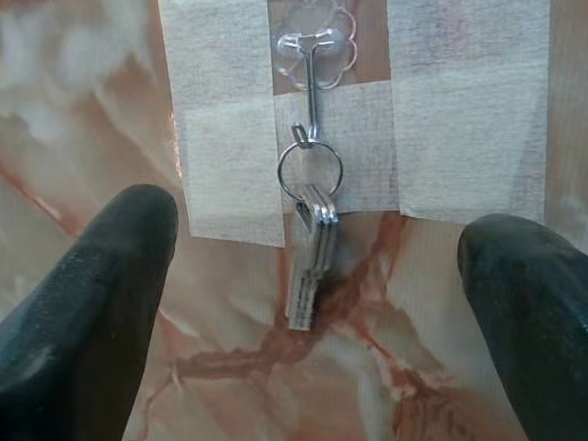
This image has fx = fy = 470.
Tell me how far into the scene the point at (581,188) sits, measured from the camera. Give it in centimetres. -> Around 10.9cm
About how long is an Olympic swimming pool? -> 50 metres
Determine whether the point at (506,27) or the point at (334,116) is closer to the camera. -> The point at (506,27)
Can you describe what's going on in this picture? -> A small bunch of silvery keys on a ring hangs from a metal hook with a clear, scalloped backing. Pale tape strips are stuck to a brown and cream marble-patterned surface around it. Two dark gripper fingers reach in from the left and right sides.
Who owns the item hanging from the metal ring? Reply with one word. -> Unknown
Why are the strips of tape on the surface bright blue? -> The strips of tape aren't blue; they're whitish.
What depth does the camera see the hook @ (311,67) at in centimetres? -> Around 12.2cm
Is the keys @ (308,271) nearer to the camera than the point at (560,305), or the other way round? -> The point at (560,305)
